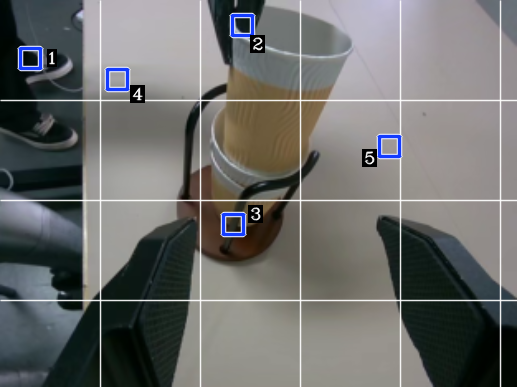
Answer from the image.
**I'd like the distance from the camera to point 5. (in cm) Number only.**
41.1

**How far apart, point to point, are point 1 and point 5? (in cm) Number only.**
128.0

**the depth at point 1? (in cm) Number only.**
112.8

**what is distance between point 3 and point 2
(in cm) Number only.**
13.3

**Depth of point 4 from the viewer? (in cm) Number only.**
37.5

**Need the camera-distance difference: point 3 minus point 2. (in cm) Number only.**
7.5

